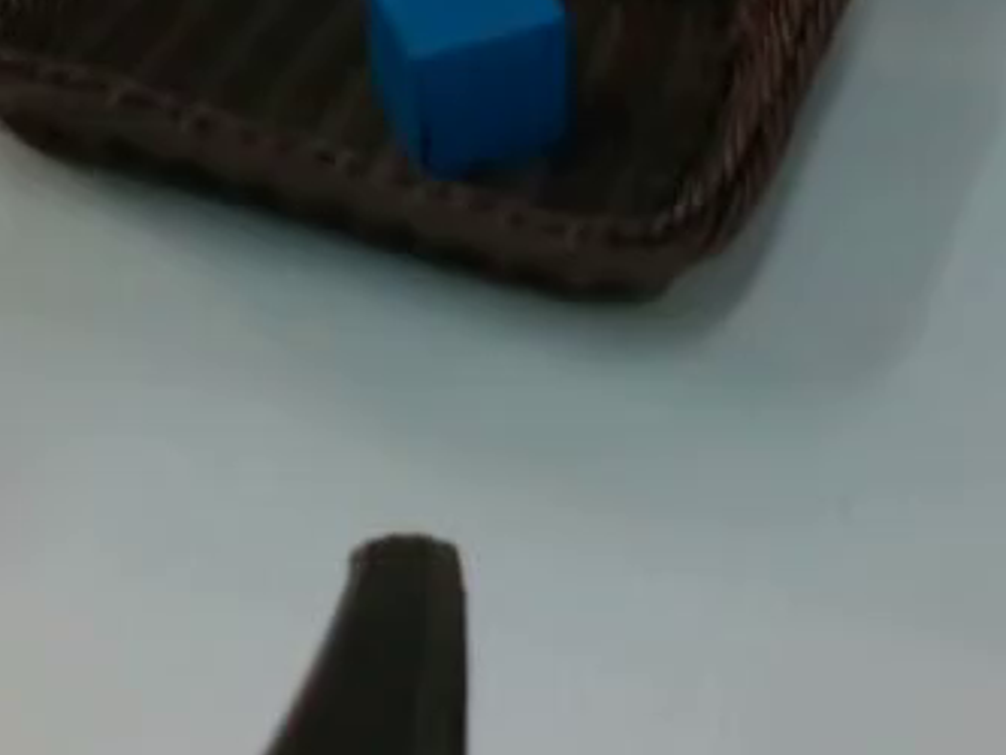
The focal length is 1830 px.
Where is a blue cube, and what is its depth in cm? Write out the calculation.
Location: (466, 19)
Edges: (376, 79), (567, 31)
Size in the image = √((567 - 376)² + (79 - 31)²) = 197 px
True size ≈ 6.3 cm
Distance = focal length · true size / size in the image = 1830 · 6.3 / 197 = 58.5 cm
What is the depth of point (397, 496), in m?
0.497
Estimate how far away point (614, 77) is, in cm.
59.5
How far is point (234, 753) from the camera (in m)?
0.445
